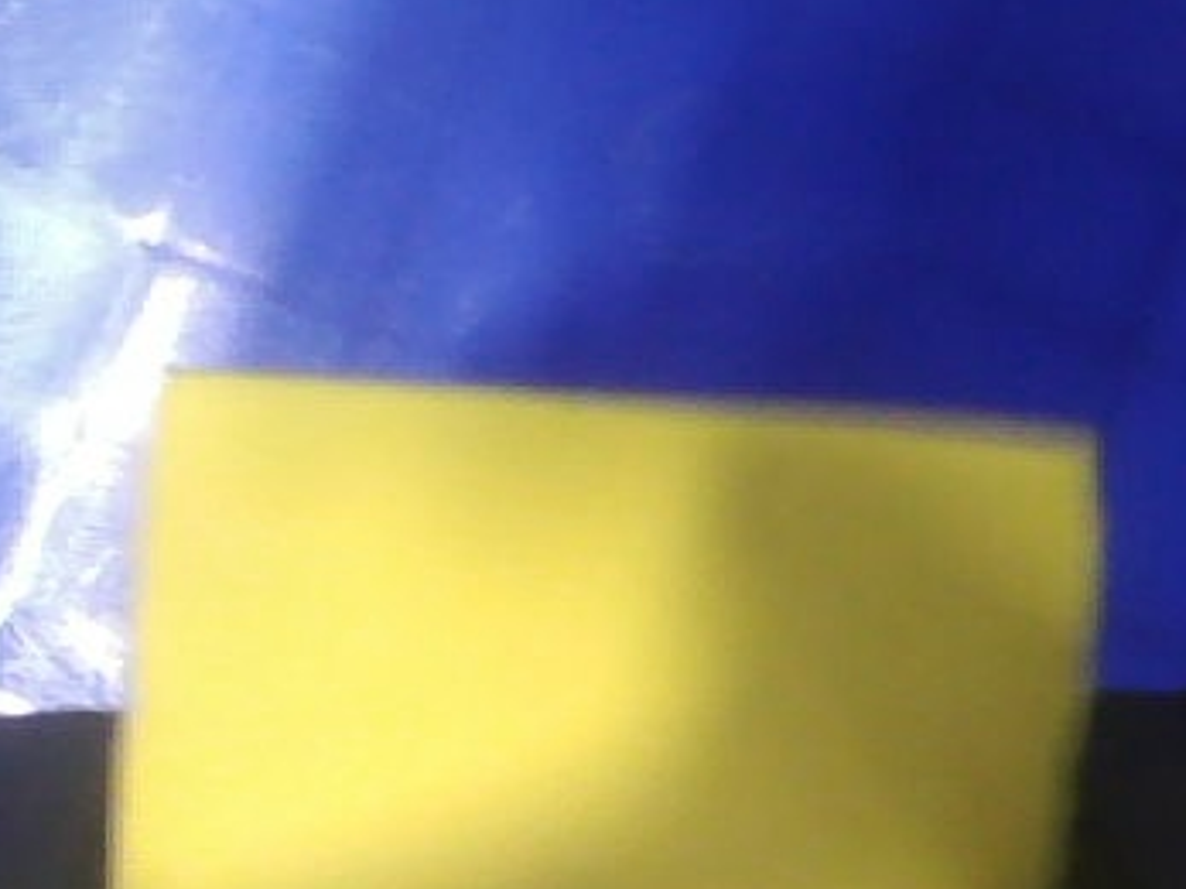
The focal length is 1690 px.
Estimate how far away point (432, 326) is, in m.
0.208
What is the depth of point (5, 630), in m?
0.198
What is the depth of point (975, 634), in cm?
9.8
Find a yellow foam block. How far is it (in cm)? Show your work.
Location: (599, 753)
Endpoints: (122, 799), (1054, 858)
Size in the image = √((1054 − 122)² + (858 − 799)²) = 934 px
Real size ≈ 5.3 cm
Distance = focal length × real size / size in the image = 1690 × 5.3 / 934 = 9.6 cm
